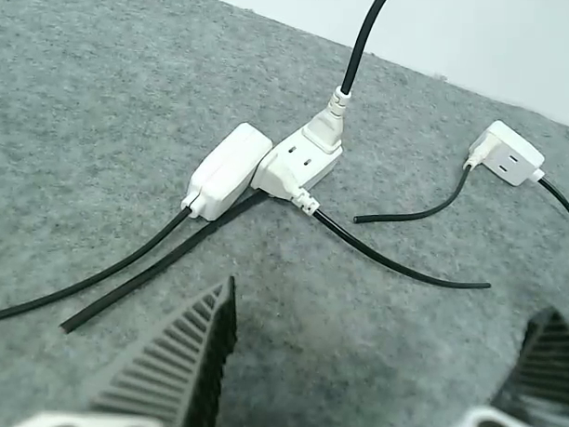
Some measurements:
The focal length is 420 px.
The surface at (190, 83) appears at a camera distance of twenty-nine centimetres.
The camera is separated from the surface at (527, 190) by thirty-five centimetres.
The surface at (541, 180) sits thirty-four centimetres from the camera.
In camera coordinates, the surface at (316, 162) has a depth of twenty-five centimetres.
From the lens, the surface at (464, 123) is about thirty-nine centimetres away.
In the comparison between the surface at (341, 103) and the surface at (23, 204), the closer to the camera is the surface at (23, 204).
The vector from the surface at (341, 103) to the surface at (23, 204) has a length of seventeen centimetres.
